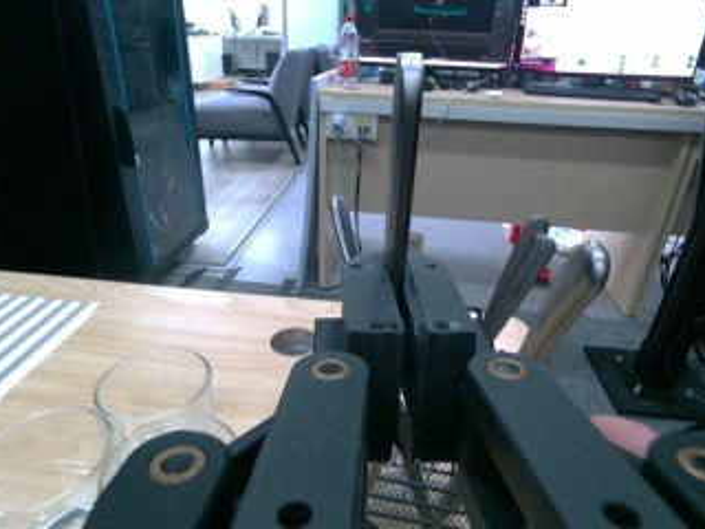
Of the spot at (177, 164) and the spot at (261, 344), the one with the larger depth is the spot at (177, 164).
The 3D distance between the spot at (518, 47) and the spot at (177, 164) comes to 1.4 m.
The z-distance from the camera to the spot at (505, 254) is 2.2 m.
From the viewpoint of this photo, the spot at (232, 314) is 0.5 m away.
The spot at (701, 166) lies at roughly 1.2 m from the camera.
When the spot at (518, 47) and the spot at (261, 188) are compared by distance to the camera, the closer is the spot at (518, 47).
